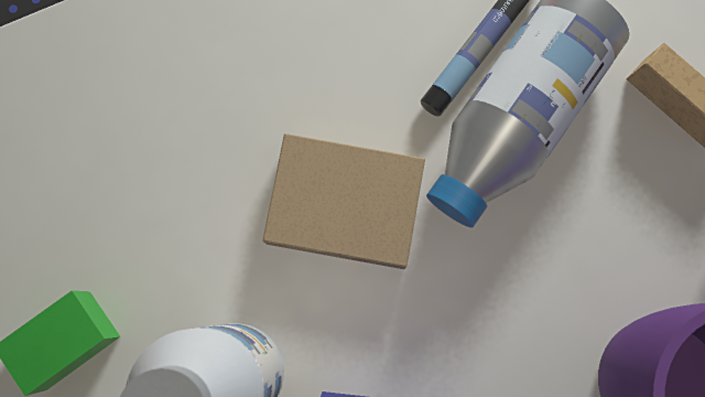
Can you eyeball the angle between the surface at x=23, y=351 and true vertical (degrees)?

90

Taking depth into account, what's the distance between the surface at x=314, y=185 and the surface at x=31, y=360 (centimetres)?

17.0

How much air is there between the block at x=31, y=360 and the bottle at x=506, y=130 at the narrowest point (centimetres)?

18.3

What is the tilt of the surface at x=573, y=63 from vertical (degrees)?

73

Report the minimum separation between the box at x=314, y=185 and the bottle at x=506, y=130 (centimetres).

0.4

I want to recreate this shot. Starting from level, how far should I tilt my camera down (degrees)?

81

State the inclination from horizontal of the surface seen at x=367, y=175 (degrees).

0

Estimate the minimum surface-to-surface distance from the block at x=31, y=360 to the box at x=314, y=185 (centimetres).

9.4

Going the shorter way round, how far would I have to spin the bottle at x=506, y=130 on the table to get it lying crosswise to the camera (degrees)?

54

